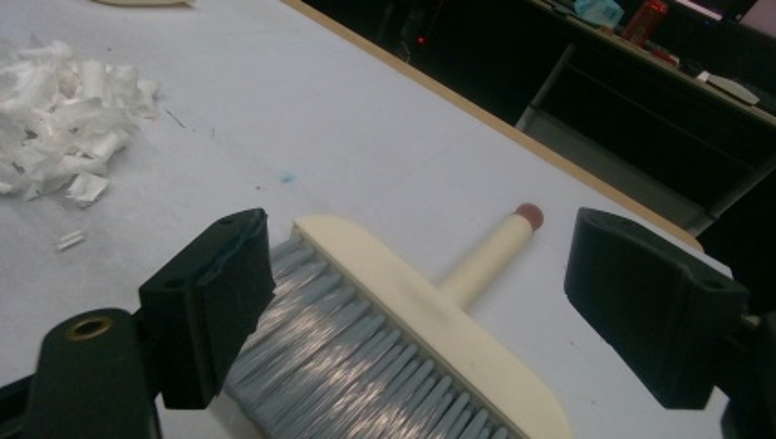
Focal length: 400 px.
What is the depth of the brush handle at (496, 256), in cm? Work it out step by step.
Real size ≈ 2.1 cm
Edges: (482, 243), (505, 264)
Size in the image = √((505 − 482)² + (264 − 243)²) = 31 px
Distance from the camera = focal length × real size ÷ size in the image = 400 × 2.1 ÷ 31 = 27.1 cm
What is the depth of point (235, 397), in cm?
14.0
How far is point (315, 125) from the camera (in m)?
0.320
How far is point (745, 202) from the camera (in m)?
1.377
